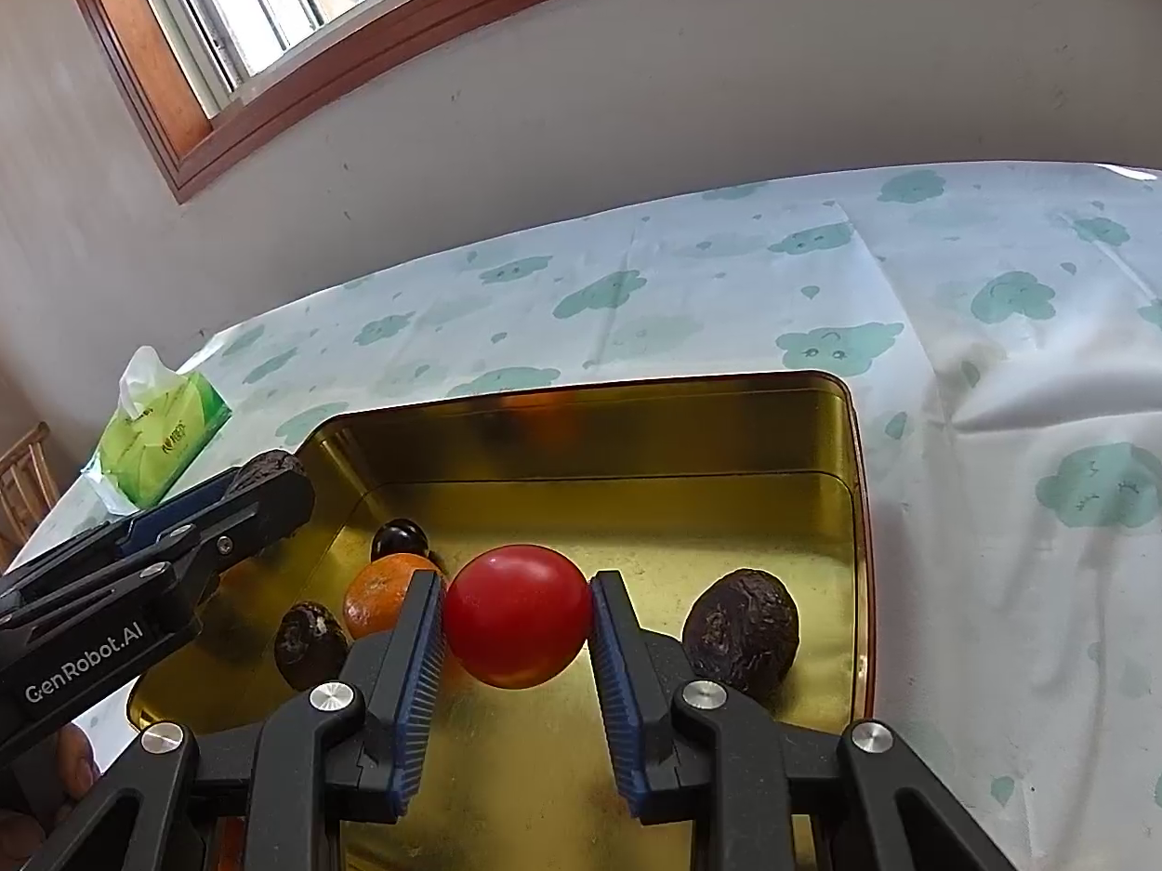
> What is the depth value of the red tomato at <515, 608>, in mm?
It's 105 millimeters away.
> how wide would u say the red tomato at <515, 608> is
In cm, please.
Close to 3.0 centimeters.
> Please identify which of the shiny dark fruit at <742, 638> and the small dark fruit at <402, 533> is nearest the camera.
Closer: the shiny dark fruit
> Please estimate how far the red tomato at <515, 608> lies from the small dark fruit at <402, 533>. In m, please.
Estimated: 0.133 meters.
